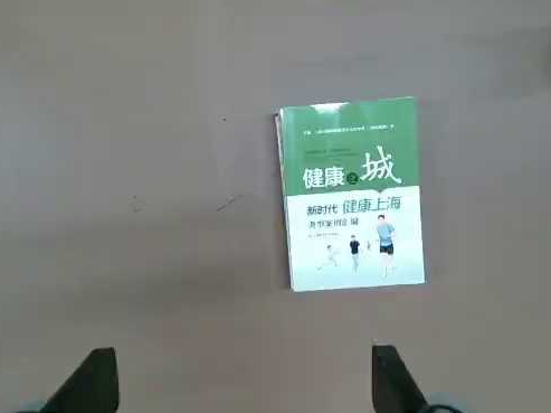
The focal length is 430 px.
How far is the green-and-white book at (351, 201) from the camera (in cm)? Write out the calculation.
True size ≈ 24.0 cm
Edges: (345, 102), (357, 287)
Apparent size = √((357 − 345)² + (287 − 102)²) = 185 px
Distance from the camera = focal length × true size / apparent size = 430 × 24.0 / 185 = 55.8 cm
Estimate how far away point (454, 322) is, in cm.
61.8
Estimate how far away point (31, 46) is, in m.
0.581
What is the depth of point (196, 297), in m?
0.613
